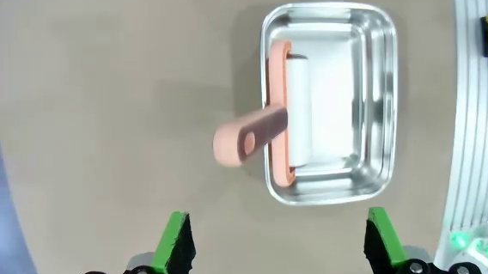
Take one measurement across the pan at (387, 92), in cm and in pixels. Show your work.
True span ≈ 18.7 cm
Edge pixels: (327, 3), (332, 203)
Span in pixels = √((332 - 327)² + (203 - 3)²) = 200 px
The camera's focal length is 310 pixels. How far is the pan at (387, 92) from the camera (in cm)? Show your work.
Depth = focal length × true span / span in pixels = 310 × 18.7 / 200 = 29.0 cm
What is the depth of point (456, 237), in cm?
55.8
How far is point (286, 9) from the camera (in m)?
0.260
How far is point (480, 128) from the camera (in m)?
0.524
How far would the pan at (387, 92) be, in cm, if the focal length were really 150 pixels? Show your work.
Depth = focal length × true span / span in pixels = 150 × 18.7 / 200 = 14.0 cm
